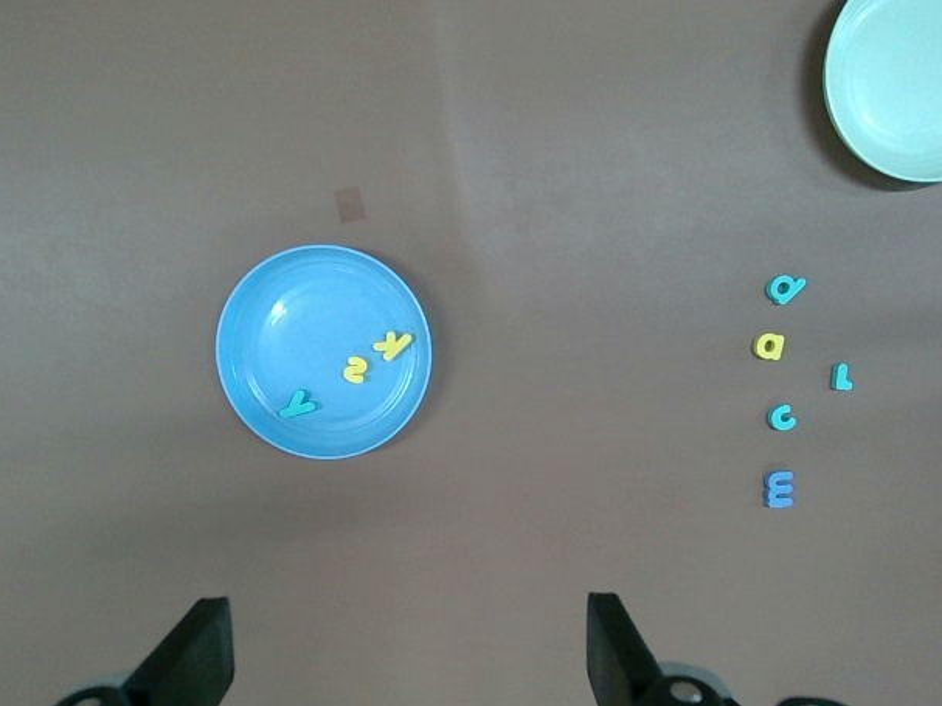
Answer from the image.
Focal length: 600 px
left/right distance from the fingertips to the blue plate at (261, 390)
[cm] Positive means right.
-17.0

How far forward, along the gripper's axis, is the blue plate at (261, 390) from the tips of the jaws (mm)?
412

